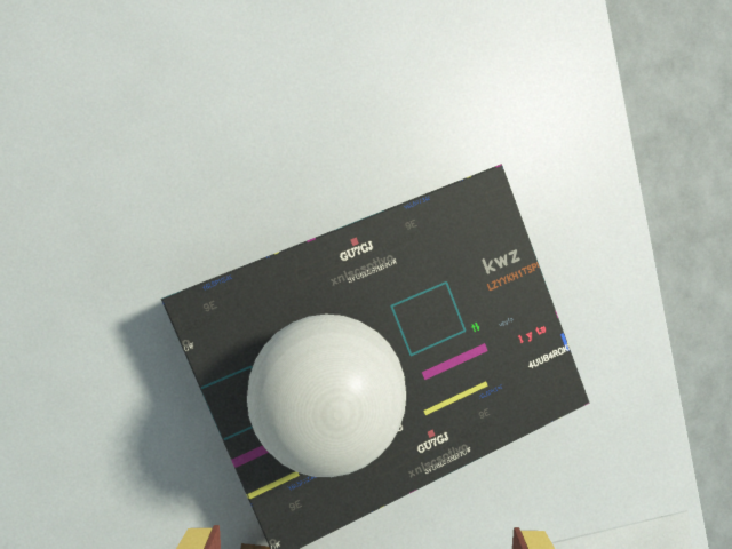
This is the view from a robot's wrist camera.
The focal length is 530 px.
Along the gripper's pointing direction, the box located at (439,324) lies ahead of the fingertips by one hundred eight millimetres.
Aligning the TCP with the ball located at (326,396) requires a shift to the left.
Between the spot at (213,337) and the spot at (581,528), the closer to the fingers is the spot at (213,337).
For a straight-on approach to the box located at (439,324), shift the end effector thirty-one millimetres to the right and twenty-one millimetres up.
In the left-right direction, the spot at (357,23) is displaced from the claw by five millimetres to the left.
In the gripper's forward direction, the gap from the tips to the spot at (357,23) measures one hundred sixty-four millimetres.
